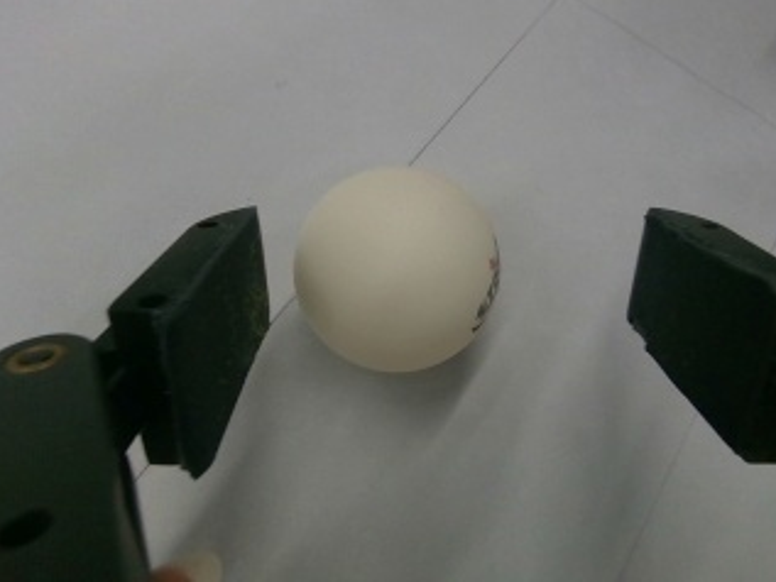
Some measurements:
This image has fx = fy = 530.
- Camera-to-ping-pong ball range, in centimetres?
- 8.7 cm
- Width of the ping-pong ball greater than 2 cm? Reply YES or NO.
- YES
